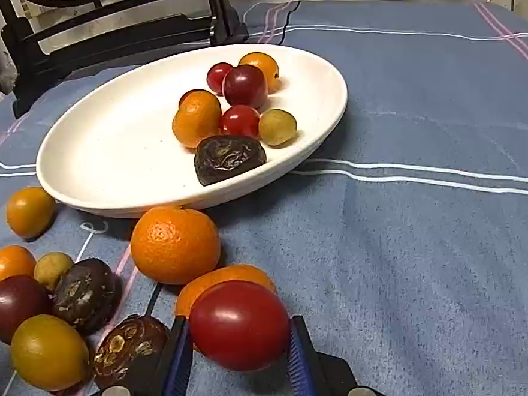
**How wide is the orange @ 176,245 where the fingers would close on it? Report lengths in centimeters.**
~4.4 cm

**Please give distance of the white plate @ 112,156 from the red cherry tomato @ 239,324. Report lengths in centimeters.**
~23.5 cm

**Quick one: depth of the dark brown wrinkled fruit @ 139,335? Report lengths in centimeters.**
~15.1 cm

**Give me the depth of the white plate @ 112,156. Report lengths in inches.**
~11.5 in

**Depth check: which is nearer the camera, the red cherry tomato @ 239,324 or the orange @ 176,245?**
The red cherry tomato

